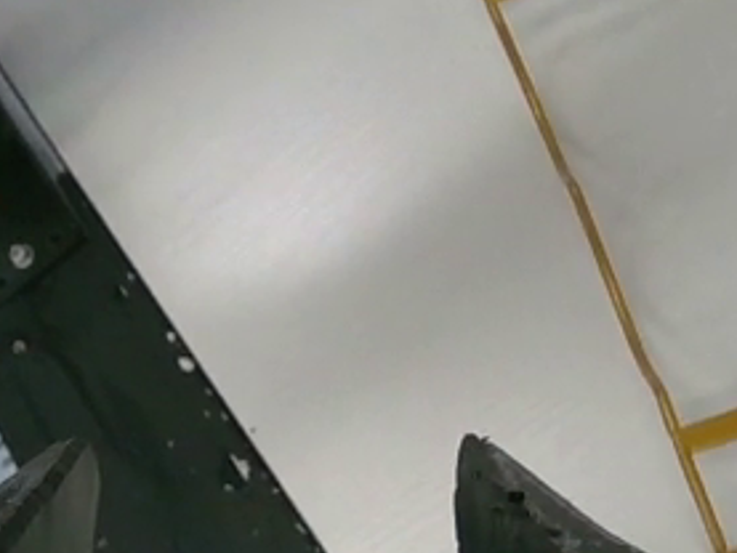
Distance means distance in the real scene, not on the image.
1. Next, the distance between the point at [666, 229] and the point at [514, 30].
5.3 in
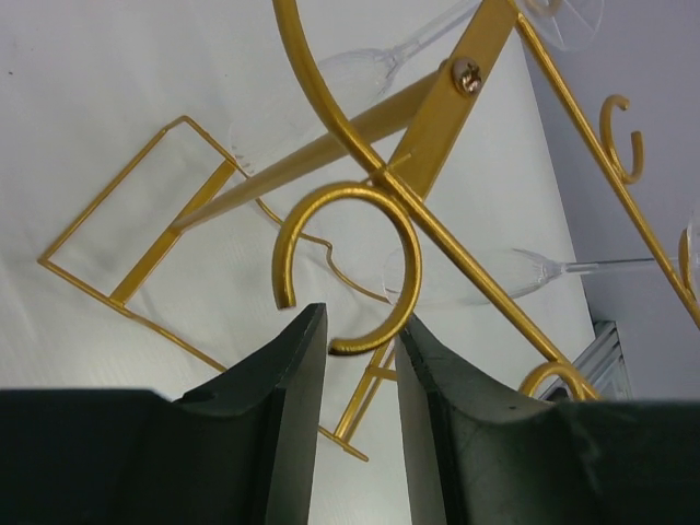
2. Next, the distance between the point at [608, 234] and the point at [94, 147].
30.3 in
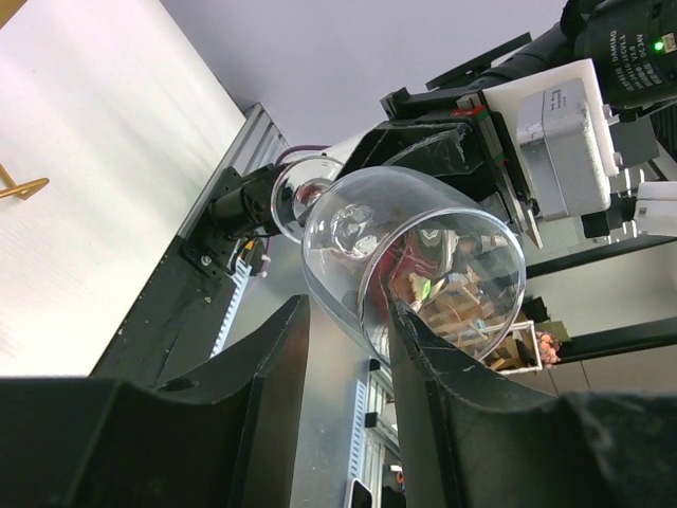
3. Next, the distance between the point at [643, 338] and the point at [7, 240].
179.2 in
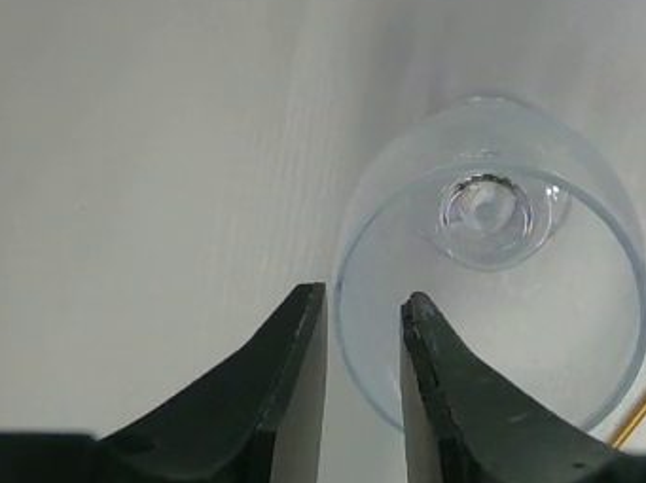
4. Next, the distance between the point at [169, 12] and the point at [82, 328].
6.6 in
